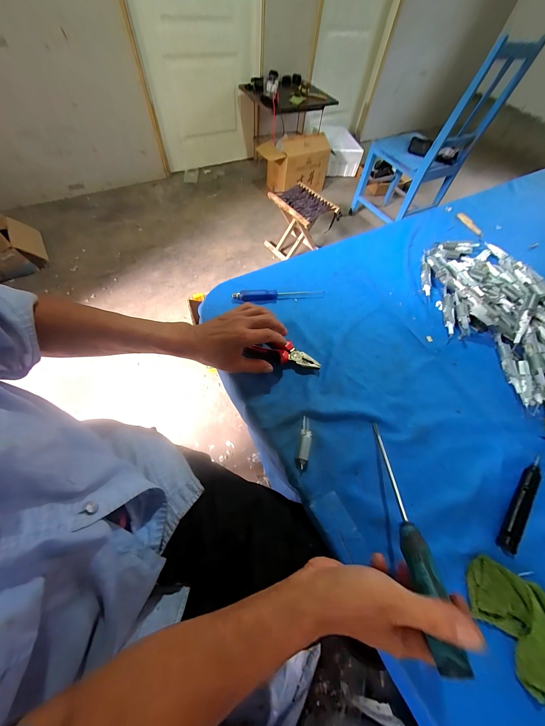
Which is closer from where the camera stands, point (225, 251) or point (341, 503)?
point (341, 503)

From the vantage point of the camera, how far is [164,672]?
0.200 meters

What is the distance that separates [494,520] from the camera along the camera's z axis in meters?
0.332

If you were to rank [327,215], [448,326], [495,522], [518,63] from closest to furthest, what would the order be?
[495,522] → [448,326] → [518,63] → [327,215]

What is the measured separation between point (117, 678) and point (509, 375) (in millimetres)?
667

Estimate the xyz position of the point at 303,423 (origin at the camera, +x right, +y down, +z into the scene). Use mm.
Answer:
(49, 96, 378)

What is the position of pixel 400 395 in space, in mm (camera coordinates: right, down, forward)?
(224, 57, 421)

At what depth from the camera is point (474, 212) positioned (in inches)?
28.77

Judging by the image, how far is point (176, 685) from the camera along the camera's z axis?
193mm

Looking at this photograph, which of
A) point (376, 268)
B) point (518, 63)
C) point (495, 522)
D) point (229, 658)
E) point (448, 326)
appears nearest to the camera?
point (229, 658)

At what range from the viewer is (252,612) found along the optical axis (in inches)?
8.99

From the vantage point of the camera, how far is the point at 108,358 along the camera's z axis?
1.137 meters

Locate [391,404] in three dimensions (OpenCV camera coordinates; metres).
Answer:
(0.204, 0.072, 0.411)

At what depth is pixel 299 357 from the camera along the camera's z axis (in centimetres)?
42.9

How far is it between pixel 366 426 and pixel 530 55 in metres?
1.814

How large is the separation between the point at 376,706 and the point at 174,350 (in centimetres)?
95.2

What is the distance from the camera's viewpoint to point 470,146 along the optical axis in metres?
1.319

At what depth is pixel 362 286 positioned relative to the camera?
0.549m

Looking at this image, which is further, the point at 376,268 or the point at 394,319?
the point at 376,268

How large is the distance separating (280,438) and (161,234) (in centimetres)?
185.4

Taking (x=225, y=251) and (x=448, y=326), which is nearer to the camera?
(x=448, y=326)

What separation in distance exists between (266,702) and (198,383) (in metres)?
1.004

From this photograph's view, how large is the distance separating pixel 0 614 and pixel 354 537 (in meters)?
0.339
